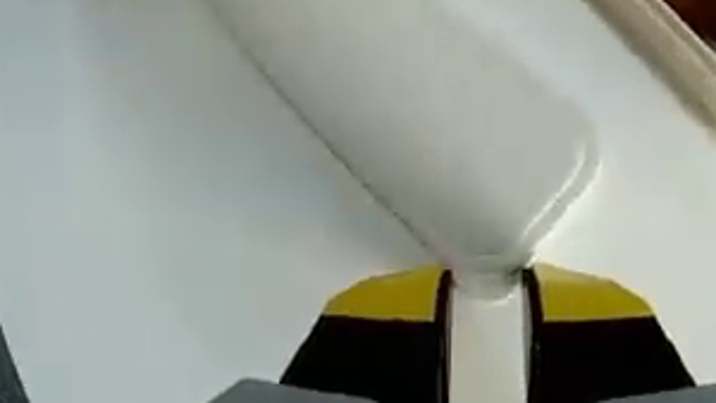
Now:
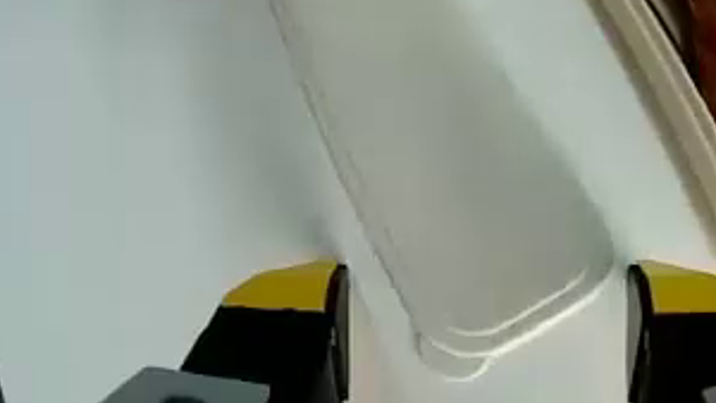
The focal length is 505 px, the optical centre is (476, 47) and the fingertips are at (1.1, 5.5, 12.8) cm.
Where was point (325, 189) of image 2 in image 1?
[326, 185]
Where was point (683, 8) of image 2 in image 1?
out of view
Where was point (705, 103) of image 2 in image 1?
out of view
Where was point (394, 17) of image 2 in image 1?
out of view
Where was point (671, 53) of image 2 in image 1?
out of view
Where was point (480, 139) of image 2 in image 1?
[457, 78]
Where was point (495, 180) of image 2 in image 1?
[479, 109]
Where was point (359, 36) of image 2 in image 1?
[320, 25]
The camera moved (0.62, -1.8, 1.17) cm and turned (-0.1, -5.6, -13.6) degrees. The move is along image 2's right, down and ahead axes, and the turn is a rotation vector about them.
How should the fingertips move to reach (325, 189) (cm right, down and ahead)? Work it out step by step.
Same point in image 1: (326, 185)
Lens distortion: too large to triangulate
Depth ≈ 14.0 cm
Right of the camera ≈ -4.4 cm
Down from the camera ≈ 4.2 cm
From the fingertips = (right, down, depth) - fingertips = (-4.4, 4.2, 14.0) - (1.1, 5.5, 12.8) = (-5.5, -1.3, 1.2) cm
Is that point where the fingertips would close? no
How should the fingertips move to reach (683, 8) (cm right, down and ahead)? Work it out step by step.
Same point in image 1: out of view, so can't triangulate
Depth ≈ 15.6 cm
Right of the camera ≈ 6.8 cm
Down from the camera ≈ -1.3 cm
From the fingertips = (right, down, depth) - fingertips = (6.8, -1.3, 15.6) - (1.1, 5.5, 12.8) = (5.7, -6.8, 2.8) cm
Is that point where the fingertips would close? no
